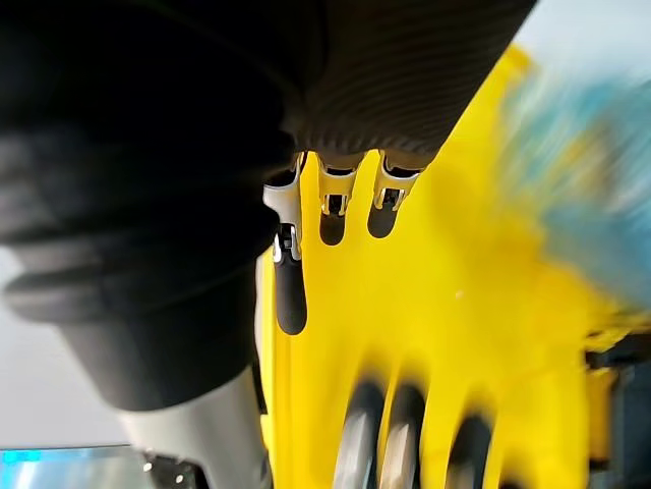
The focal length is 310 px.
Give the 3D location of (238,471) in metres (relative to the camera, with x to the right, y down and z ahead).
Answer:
(-0.019, 0.053, 0.077)

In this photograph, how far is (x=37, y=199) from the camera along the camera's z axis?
0.04m

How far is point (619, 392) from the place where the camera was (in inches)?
9.66

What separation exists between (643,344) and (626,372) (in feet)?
0.09

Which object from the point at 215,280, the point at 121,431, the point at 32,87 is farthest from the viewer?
the point at 121,431

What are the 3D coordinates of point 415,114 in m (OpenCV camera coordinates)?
(0.025, -0.036, 0.076)

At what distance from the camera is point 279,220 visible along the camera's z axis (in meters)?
0.07

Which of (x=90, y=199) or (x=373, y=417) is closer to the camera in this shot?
(x=90, y=199)

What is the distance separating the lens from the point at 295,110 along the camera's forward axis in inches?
2.57

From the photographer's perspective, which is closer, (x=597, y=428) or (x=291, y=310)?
(x=291, y=310)

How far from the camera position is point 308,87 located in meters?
0.06

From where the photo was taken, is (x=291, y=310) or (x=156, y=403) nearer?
(x=156, y=403)

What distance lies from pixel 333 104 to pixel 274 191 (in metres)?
0.05

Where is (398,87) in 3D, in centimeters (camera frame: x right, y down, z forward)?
(1.7, -3.6, 6.5)

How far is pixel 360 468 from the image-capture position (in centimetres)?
11.9

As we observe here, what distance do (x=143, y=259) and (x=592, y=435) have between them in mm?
355

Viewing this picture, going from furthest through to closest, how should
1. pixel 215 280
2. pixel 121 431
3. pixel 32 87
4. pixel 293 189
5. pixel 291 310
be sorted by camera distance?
1. pixel 121 431
2. pixel 291 310
3. pixel 293 189
4. pixel 215 280
5. pixel 32 87

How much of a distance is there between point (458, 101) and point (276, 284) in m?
0.10

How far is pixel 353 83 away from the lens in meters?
0.06

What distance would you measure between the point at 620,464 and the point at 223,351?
0.36m

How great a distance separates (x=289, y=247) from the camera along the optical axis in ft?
0.45

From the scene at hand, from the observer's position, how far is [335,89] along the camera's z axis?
0.206 feet
